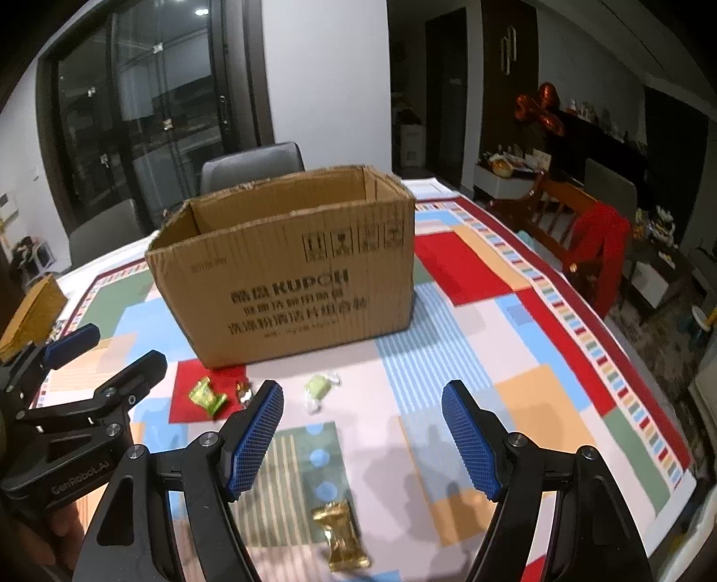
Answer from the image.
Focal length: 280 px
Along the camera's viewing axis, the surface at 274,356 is 28 cm out.
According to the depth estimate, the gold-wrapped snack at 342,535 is 15 cm from the camera.
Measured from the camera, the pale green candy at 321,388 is 25 cm away.
